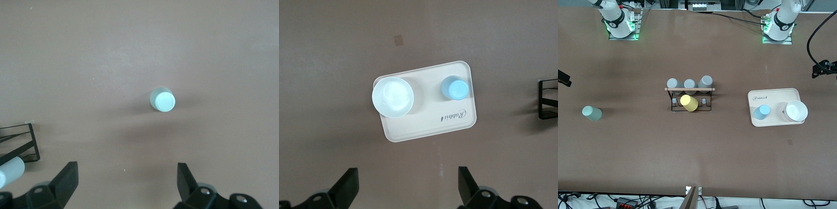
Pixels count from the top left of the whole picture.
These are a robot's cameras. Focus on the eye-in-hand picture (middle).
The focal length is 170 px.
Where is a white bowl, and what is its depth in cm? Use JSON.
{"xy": [393, 96], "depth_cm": 52.1}
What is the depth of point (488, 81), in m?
0.540
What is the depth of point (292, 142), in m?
0.559
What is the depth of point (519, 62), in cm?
53.1
